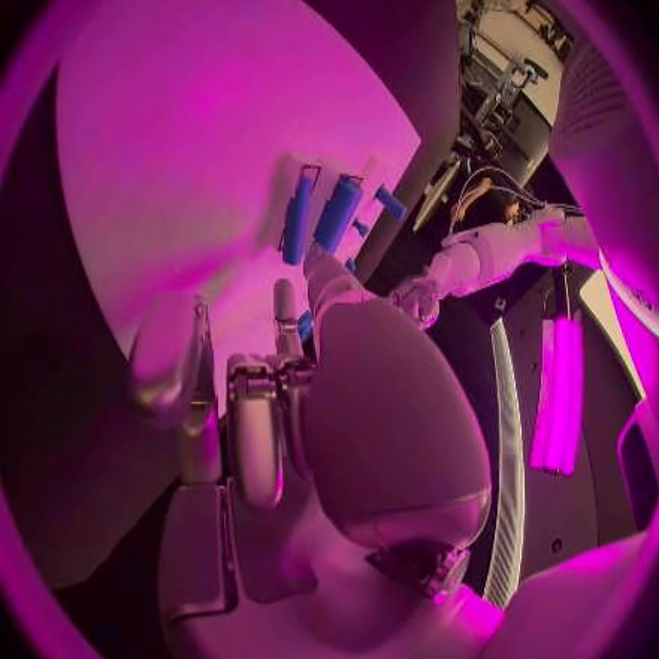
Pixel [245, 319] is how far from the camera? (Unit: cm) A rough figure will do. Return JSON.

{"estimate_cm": 18}

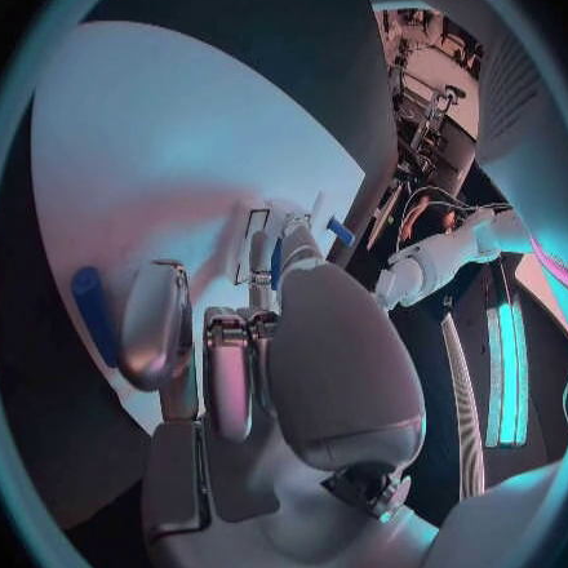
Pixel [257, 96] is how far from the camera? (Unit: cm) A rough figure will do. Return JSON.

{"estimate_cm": 8}

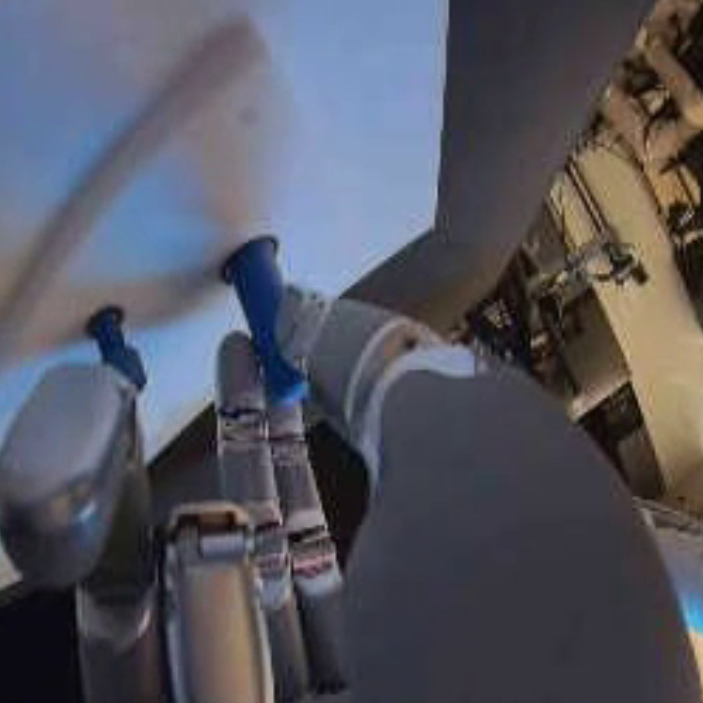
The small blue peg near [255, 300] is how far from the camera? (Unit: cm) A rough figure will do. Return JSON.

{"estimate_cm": 12}

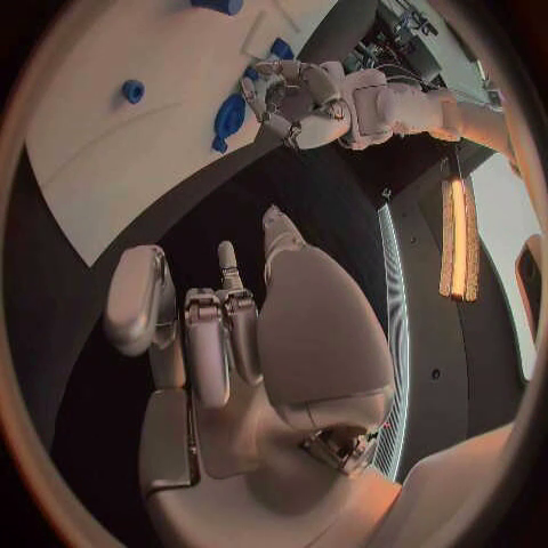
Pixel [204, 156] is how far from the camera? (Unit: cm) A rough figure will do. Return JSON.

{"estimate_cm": 21}

